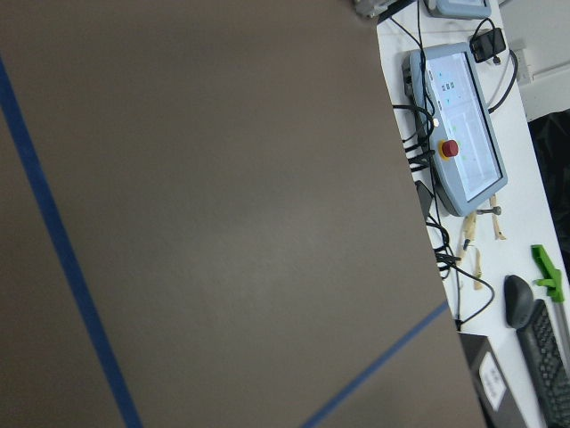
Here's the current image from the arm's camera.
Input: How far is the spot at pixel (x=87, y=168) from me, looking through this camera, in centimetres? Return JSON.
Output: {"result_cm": 28.5}
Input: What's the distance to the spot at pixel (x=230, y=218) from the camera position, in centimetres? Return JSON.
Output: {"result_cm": 35.1}
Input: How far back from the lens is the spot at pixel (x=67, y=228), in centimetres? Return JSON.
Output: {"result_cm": 27.3}
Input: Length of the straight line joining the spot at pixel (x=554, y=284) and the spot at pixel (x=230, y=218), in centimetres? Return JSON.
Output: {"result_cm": 93.9}
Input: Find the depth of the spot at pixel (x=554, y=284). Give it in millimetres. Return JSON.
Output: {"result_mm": 973}
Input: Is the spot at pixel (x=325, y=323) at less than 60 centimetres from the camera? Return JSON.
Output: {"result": true}
